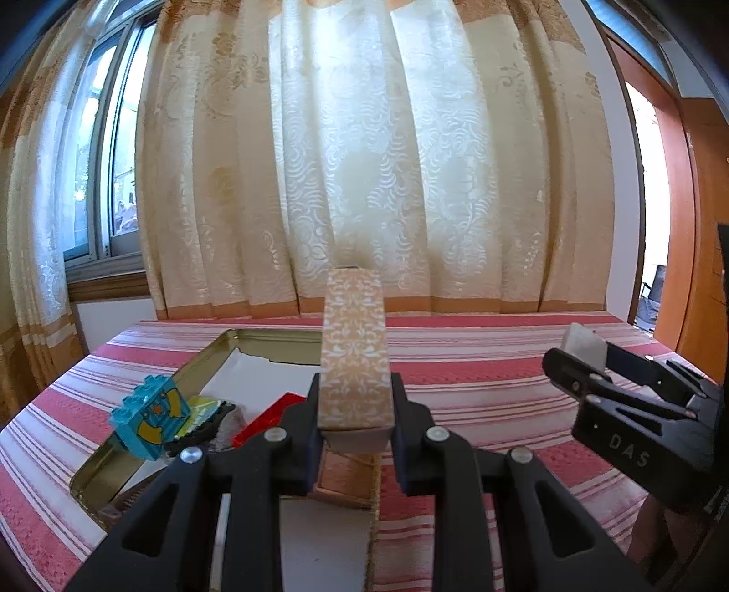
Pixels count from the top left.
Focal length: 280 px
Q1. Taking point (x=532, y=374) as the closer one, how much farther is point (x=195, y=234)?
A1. about 13.5 centimeters

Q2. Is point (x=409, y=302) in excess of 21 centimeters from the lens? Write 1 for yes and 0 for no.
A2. 1

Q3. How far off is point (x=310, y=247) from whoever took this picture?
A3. about 46.0 centimeters

